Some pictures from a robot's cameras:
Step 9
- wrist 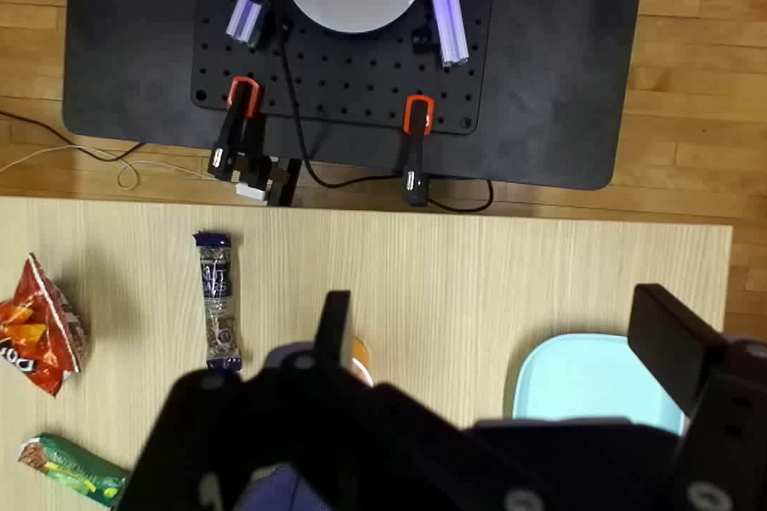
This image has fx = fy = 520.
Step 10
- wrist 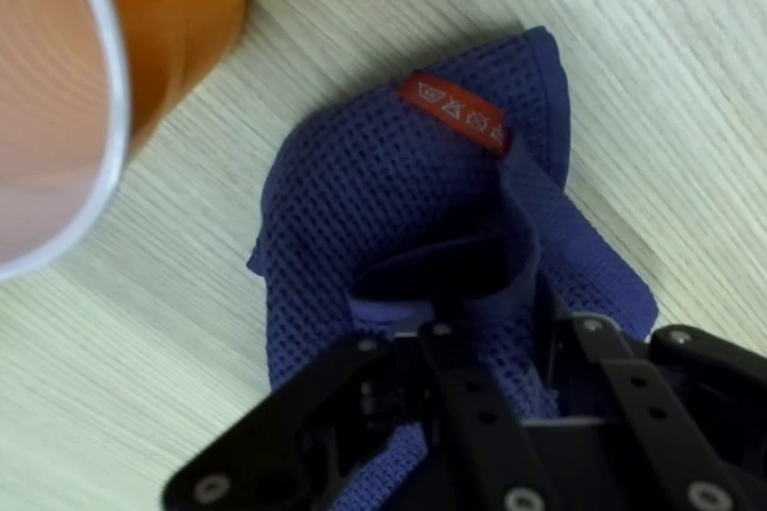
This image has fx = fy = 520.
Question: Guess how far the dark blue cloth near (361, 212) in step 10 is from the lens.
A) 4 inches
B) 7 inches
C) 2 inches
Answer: B)

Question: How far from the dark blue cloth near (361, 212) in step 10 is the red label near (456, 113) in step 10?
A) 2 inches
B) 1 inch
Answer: A)

